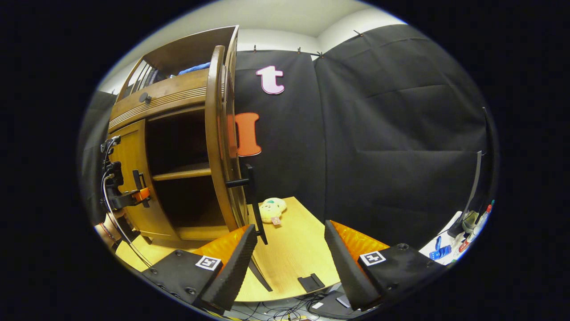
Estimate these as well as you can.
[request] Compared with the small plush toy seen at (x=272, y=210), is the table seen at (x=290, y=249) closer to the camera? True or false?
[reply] True
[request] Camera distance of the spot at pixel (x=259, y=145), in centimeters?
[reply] 110.3 centimeters
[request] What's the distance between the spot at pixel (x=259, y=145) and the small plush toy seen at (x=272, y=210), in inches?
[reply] 22.7 inches
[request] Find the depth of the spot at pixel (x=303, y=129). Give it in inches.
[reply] 44.9 inches
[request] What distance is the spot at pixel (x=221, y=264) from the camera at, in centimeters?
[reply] 6.3 centimeters
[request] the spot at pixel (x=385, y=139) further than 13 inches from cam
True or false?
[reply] True
